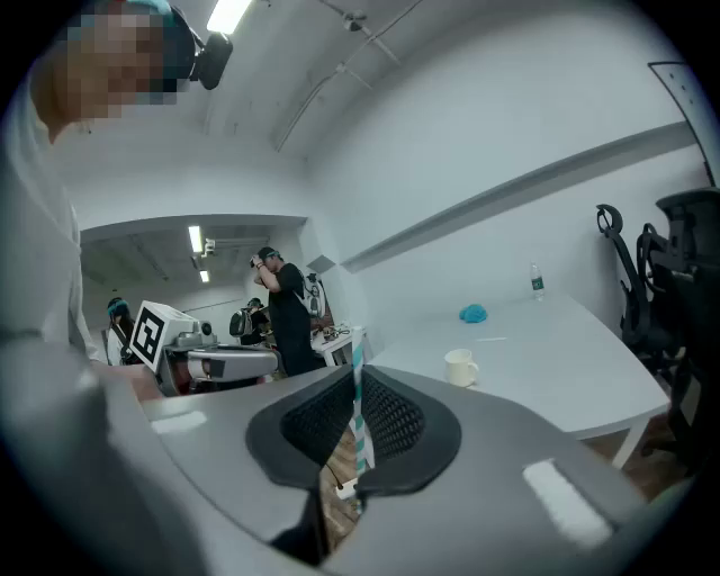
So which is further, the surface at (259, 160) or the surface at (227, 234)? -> The surface at (227, 234).
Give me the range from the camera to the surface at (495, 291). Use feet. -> 3.5 feet.
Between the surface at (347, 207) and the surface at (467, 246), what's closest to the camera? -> The surface at (467, 246).
